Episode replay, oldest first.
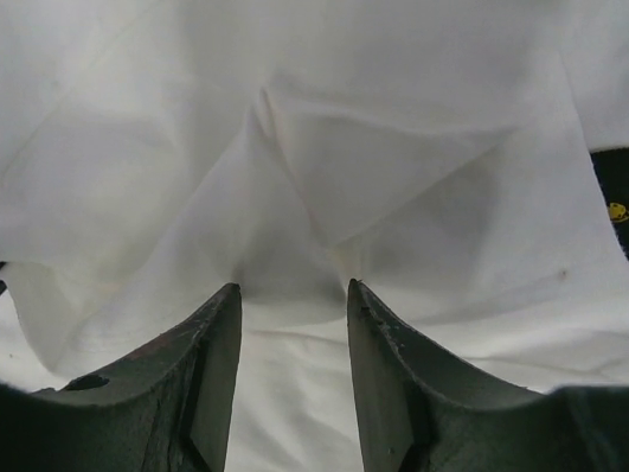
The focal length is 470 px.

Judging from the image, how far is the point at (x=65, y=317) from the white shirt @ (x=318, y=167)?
13.3 cm.
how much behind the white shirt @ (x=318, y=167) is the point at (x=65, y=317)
5.3 cm.
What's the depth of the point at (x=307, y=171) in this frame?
14.5 cm.
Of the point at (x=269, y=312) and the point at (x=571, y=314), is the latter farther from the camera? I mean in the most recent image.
No.
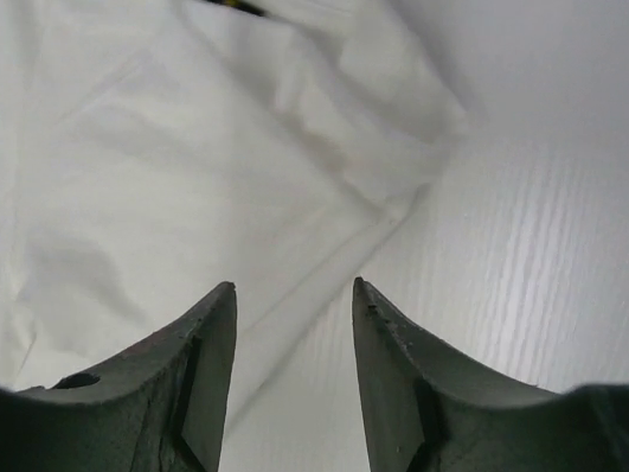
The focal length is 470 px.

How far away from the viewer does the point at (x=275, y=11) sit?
21.9 cm.
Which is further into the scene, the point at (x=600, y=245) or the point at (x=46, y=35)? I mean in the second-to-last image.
The point at (x=46, y=35).
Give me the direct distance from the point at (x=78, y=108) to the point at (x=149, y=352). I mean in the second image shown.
22.2 cm.
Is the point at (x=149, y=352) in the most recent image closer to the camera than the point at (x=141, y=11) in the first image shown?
Yes.
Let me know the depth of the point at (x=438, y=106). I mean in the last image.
21.0 cm.
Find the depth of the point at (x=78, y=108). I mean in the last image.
26.0 cm.
